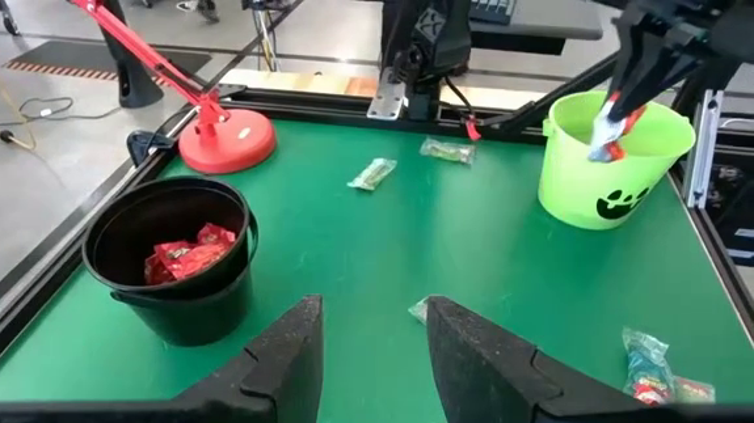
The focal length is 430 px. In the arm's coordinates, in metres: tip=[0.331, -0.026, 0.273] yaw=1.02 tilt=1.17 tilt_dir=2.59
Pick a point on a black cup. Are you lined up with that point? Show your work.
Black cup: pixel (172, 257)
Going straight down, the gripper lands: below the image
Error right in the image ≈ -0.177 m
Error up in the image ≈ 0.229 m
Image right, in the arm's axes = (cos(yaw), sin(yaw)) = (cos(1.02), sin(1.02)) = (0.523, 0.852)
Image up, in the arm's axes = (-sin(yaw), cos(yaw)) = (-0.852, 0.523)
Move = error right * image right + error up * image up = -0.177 * (0.523, 0.852) + 0.229 * (-0.852, 0.523) = (-0.288, -0.031) m
Goal = tip + move = (0.331, -0.026) + (-0.288, -0.031) = (0.043, -0.057) m
Distance to move = sqrt((-0.288)^2 + (-0.031)^2) = 0.290 m
Lined up (within 0.02 m)? 0.290 >= 0.02, so no
